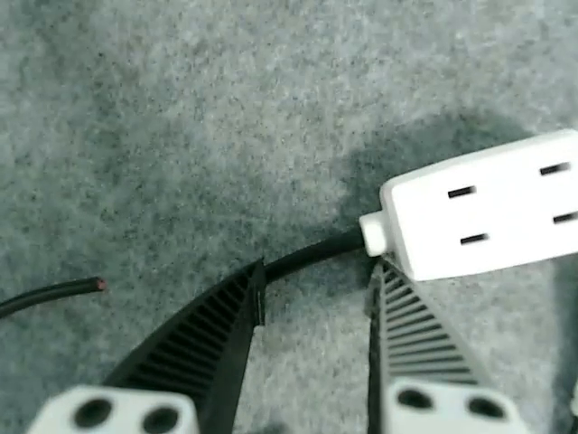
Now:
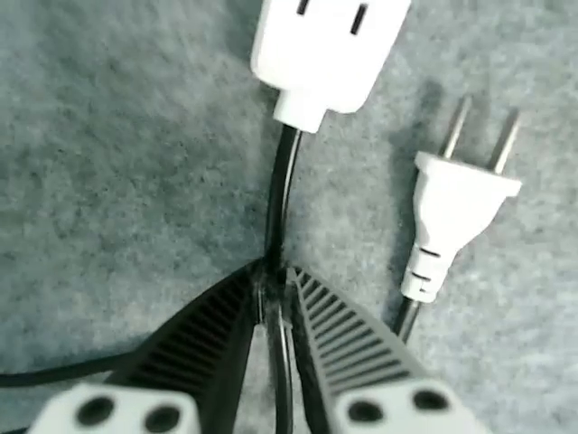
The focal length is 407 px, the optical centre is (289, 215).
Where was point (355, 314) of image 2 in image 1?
on the gripper
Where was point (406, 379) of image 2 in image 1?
on the gripper
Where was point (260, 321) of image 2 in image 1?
on the gripper
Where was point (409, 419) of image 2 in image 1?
on the gripper
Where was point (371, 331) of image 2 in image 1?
on the gripper
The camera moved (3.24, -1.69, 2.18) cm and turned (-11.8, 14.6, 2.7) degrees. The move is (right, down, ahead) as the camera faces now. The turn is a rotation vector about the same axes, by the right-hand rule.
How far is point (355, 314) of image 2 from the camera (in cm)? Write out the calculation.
Same point in image 1: it moves with the camera, so can't triangulate
Depth by eye ≈ 10.1 cm
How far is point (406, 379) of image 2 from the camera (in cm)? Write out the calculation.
Same point in image 1: it moves with the camera, so can't triangulate
Depth by eye ≈ 8.3 cm
